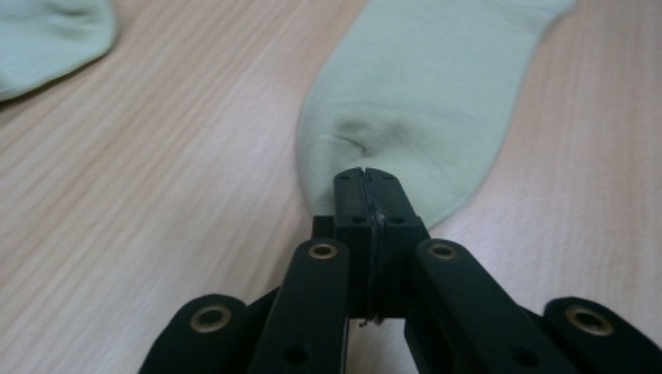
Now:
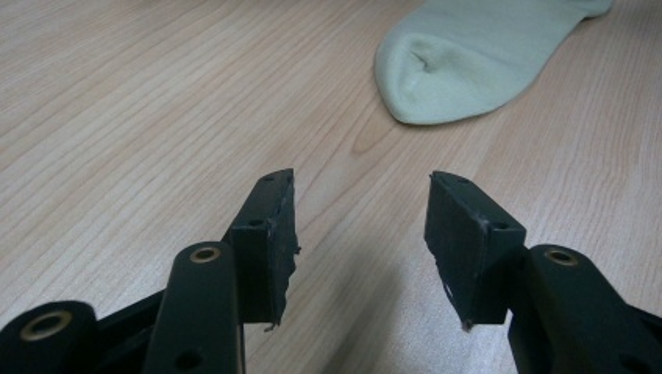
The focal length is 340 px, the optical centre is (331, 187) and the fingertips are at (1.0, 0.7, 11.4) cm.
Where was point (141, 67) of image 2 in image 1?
out of view
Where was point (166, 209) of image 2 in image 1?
out of view
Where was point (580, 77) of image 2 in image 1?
[558, 104]
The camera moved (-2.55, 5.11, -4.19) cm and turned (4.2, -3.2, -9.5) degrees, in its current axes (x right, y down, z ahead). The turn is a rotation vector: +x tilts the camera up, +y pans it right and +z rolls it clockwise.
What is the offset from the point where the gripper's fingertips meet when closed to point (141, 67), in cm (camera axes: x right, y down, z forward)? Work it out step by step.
In image 1: out of view, so can't triangulate
Depth by eye ≈ 16.5 cm
Right of the camera = (x − centre x) × depth ÷ focal length = (141 − 331) × 16.5 ÷ 340 = -9.2 cm
Down from the camera = (y − centre y) × depth ÷ focal length = (67 − 187) × 16.5 ÷ 340 = -5.8 cm
Offset = (right, down, depth) − fingertips = (-9.2, -5.8, 16.5) − (1.0, 0.7, 11.4) = (-10.2, -6.5, 5.1) cm
Between the fingers? no
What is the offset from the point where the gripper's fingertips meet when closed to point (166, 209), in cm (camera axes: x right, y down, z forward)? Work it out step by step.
In image 1: out of view, so can't triangulate
Depth by eye ≈ 12.7 cm
Right of the camera = (x − centre x) × depth ÷ focal length = (166 − 331) × 12.7 ÷ 340 = -6.2 cm
Down from the camera = (y − centre y) × depth ÷ focal length = (209 − 187) × 12.7 ÷ 340 = 0.8 cm
Offset = (right, down, depth) − fingertips = (-6.2, 0.8, 12.7) − (1.0, 0.7, 11.4) = (-7.2, 0.1, 1.3) cm
Between the fingers? no
